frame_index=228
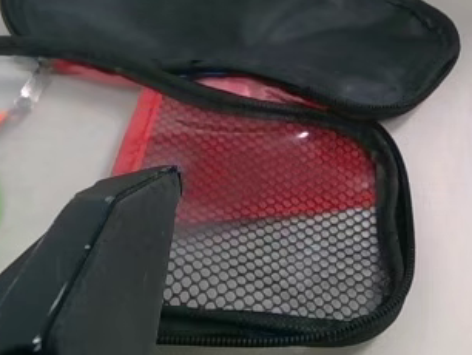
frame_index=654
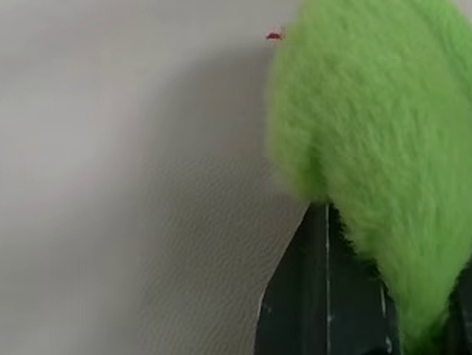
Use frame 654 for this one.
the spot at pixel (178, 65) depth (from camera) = 5.0 inches.
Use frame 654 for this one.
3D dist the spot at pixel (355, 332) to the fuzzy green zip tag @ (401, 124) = 1.0 inches.
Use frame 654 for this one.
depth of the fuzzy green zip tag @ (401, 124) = 2.7 inches.
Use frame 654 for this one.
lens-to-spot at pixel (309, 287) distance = 2.6 inches.
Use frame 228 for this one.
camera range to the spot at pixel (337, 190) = 10.0 inches.
